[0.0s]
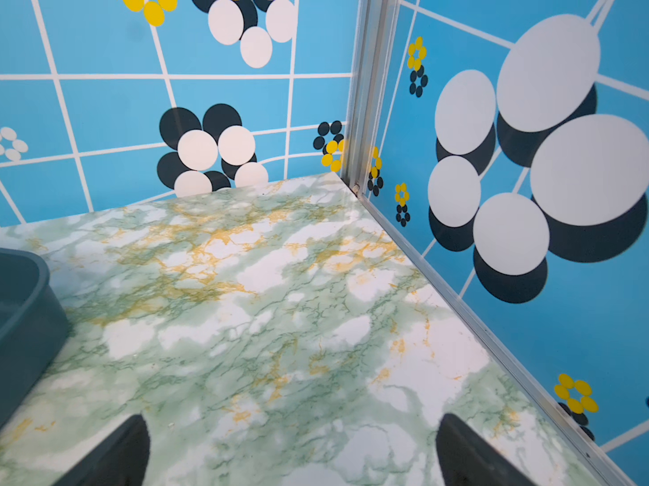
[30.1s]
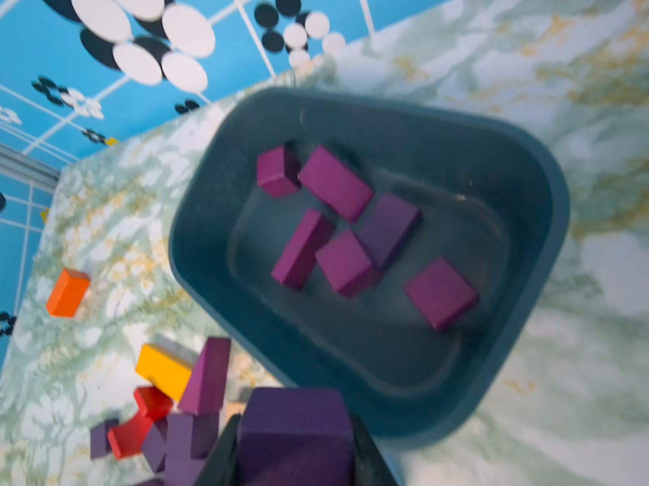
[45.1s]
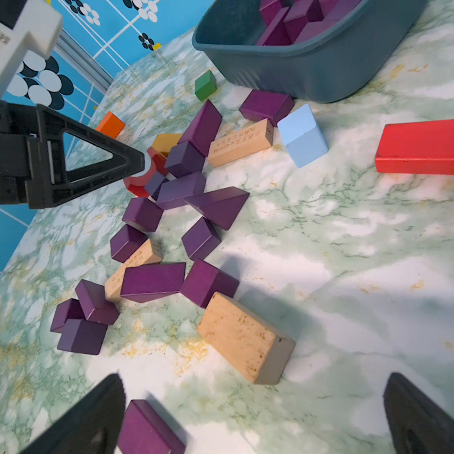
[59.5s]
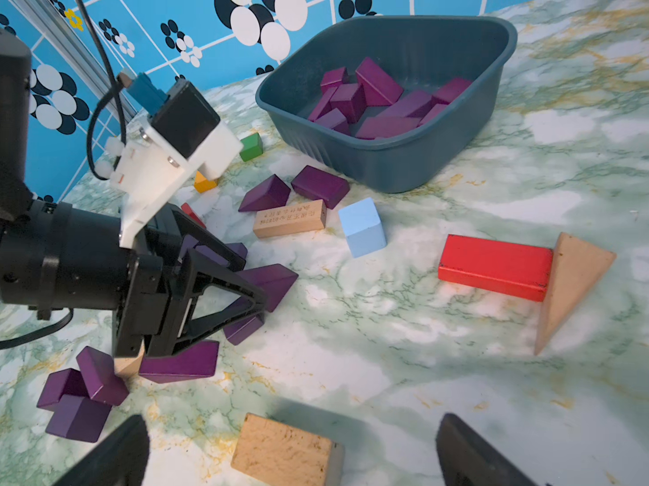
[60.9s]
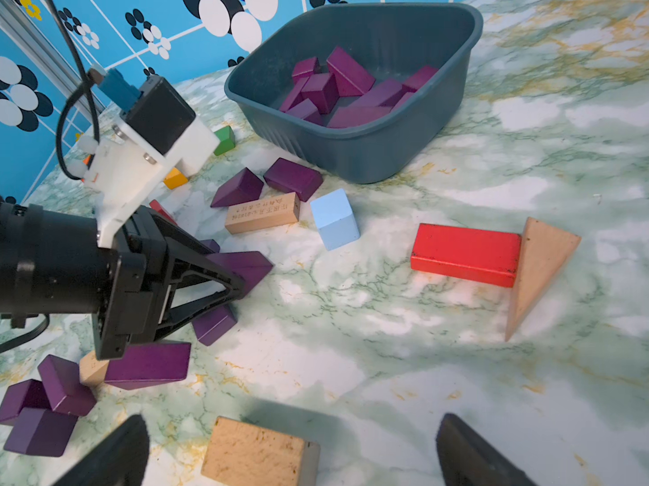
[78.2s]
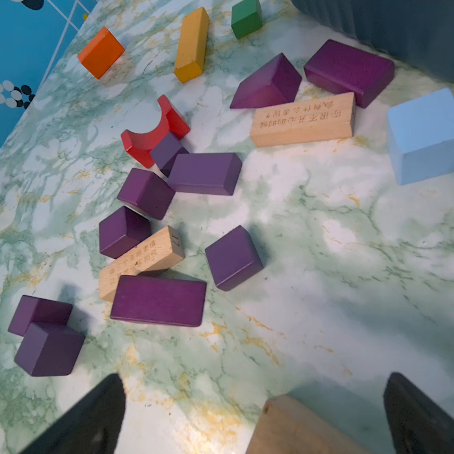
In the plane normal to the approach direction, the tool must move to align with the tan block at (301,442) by 2.2 centimetres right and 3.2 centimetres down.
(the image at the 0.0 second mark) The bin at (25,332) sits 22.9 centimetres from the gripper's fingertips.
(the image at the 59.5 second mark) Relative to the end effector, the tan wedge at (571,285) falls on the right.
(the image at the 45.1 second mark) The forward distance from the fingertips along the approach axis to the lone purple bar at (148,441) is 4.4 centimetres.
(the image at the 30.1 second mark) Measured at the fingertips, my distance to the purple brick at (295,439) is 2.4 centimetres.
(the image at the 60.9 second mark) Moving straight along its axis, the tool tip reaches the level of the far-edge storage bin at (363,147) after 17.8 centimetres.
